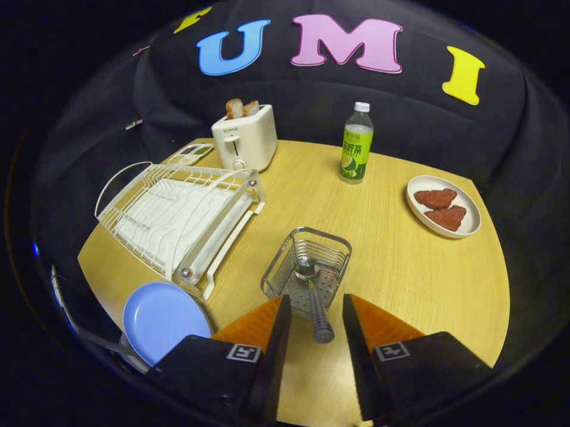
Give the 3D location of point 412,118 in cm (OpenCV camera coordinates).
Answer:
(39.0, -36.5, 45.3)

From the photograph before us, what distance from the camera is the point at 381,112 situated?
485 mm

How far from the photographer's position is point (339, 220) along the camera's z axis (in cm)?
34.7

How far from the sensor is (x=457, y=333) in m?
0.142

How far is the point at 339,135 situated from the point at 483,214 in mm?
541

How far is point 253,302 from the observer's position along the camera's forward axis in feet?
0.826

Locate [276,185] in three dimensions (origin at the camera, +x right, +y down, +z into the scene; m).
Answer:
(-0.020, -0.073, 0.449)

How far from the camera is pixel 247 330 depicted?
9.1cm

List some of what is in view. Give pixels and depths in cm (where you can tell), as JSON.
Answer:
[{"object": "white wire dish rack", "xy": [177, 214]}, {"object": "wire basket", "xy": [275, 269]}, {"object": "wood-grain worktop", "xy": [409, 284], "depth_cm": 23.1}, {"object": "spoon", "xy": [314, 296]}, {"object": "smooth blue plate", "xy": [162, 320]}]

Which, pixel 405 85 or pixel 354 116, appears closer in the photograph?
pixel 354 116

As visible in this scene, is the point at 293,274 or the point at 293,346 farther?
the point at 293,274

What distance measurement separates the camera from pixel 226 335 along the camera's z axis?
3.27 inches

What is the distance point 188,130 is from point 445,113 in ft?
3.549

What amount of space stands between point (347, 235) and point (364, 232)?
0.103 ft

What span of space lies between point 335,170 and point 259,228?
26.3 cm

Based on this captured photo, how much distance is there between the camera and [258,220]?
0.373 metres

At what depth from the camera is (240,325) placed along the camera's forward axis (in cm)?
9.6

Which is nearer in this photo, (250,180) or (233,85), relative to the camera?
(250,180)
